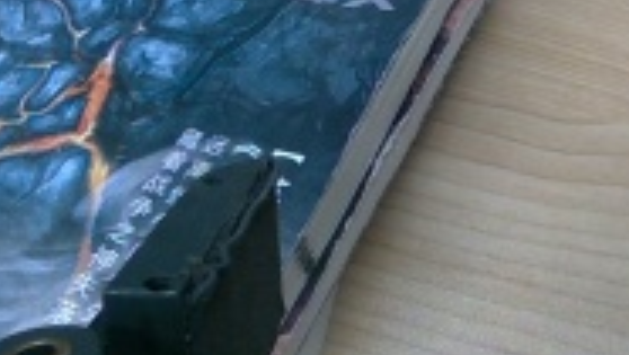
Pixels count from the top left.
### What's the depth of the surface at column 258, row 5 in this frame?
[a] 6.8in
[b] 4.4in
a

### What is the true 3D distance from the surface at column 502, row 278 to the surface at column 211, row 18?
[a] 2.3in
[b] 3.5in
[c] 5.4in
b

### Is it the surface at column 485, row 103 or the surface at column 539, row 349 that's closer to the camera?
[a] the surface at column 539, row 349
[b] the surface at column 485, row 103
a

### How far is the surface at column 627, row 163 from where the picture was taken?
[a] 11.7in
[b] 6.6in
b

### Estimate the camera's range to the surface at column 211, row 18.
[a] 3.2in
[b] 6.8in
b

